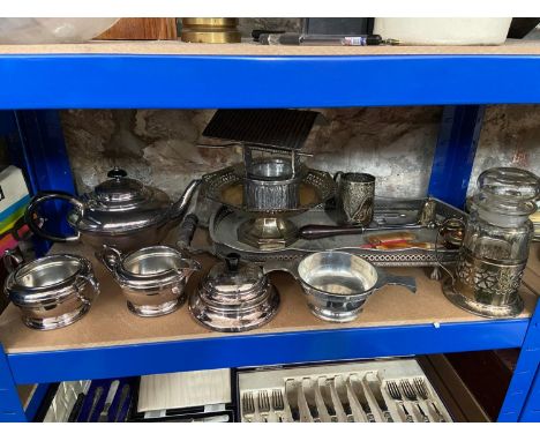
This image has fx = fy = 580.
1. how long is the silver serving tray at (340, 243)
Around 38.1cm long.
